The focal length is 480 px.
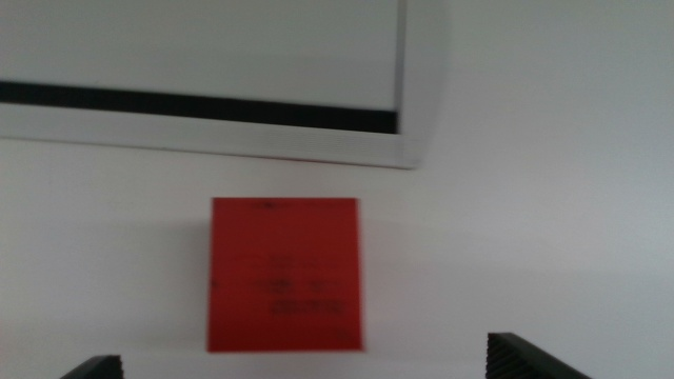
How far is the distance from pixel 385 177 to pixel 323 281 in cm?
6.8

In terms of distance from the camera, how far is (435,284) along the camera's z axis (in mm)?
204

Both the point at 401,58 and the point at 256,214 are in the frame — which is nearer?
the point at 256,214

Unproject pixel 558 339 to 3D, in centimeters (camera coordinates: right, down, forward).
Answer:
(9.0, 6.2, 20.0)

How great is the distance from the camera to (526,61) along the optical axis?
21.3 centimetres

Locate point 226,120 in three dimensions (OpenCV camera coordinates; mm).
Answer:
(-51, -32, 212)

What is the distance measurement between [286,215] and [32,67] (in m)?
0.150

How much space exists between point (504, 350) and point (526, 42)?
15.4 cm

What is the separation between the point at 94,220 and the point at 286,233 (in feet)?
0.335

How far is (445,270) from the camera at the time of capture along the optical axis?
204 mm

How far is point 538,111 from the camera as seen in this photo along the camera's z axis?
0.209 meters

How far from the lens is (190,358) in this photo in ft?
0.666

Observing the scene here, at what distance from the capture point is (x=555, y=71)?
21.1 cm

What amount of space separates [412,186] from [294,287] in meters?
0.077

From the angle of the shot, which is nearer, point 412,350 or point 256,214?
point 256,214

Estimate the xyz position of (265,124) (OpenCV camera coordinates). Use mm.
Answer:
(-34, -30, 212)

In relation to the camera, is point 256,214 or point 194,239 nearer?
point 256,214

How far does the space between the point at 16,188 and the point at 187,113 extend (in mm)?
83

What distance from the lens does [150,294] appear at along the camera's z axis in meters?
0.205

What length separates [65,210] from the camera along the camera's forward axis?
0.209 metres

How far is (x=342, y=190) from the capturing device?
0.208m
